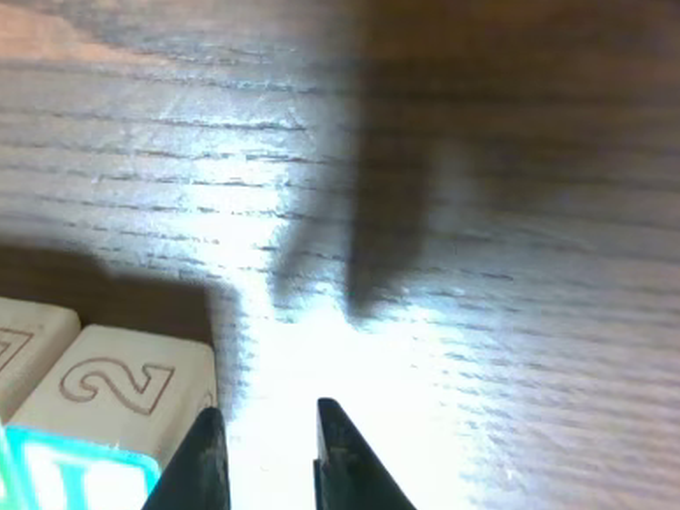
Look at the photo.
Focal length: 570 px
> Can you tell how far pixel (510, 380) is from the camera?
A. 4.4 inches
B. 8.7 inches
A
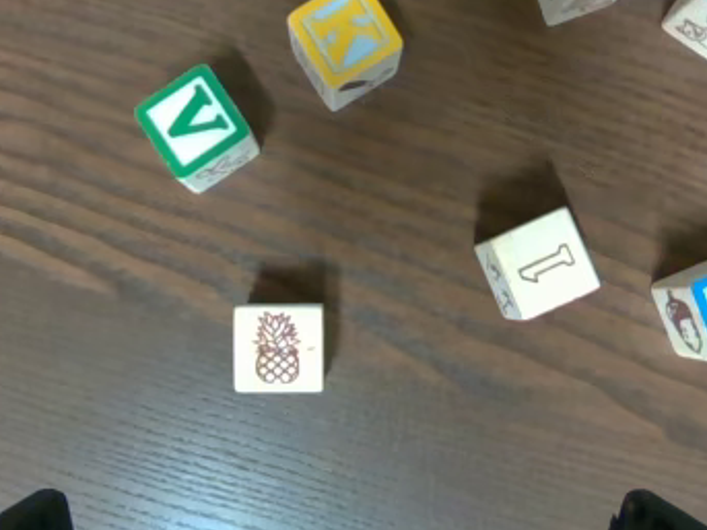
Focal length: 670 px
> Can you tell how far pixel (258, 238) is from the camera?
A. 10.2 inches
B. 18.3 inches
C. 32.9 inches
A
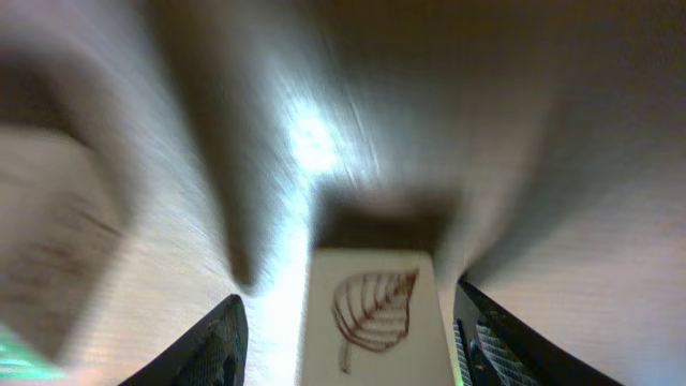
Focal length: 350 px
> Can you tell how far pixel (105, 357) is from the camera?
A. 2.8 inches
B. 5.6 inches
B
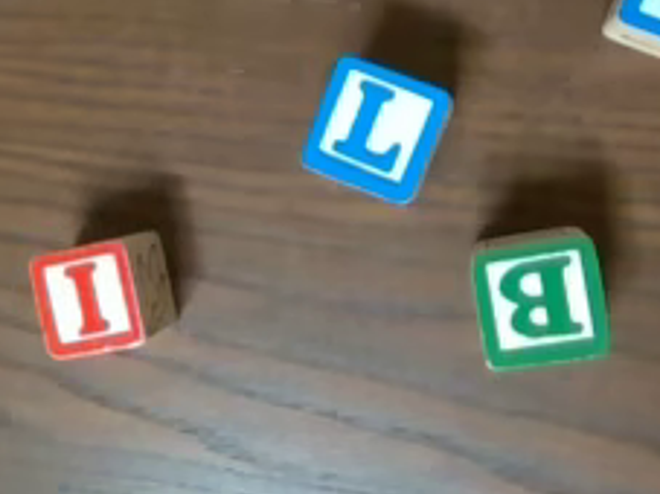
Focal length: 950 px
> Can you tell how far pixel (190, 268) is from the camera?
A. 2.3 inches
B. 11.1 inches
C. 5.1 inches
B
